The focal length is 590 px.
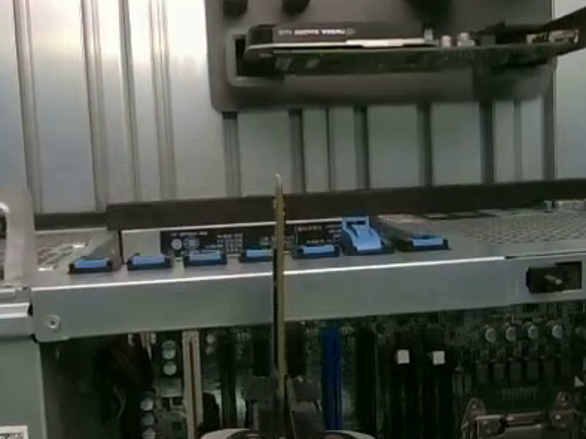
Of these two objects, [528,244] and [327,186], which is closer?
[528,244]

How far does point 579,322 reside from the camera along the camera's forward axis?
0.37 m

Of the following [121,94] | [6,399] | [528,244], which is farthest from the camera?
[121,94]

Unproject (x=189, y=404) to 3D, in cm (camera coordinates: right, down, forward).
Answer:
(-5.9, 10.5, 33.1)

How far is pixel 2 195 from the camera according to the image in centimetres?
20.7

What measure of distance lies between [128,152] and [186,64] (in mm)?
62

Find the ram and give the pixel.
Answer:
[281,287]

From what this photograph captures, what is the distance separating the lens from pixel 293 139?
14.02 inches

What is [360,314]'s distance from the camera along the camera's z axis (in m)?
0.20

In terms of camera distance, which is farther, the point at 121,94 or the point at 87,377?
the point at 121,94

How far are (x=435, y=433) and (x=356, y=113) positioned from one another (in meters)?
0.20

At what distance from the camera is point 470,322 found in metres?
0.36

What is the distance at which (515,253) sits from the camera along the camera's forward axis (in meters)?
0.20

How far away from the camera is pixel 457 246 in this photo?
9.00 inches

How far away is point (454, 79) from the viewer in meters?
0.36

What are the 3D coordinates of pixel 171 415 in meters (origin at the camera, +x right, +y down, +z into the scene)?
(-0.072, 0.116, 0.344)

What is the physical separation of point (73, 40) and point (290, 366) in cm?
23.0

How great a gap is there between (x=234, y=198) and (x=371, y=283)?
0.524 ft
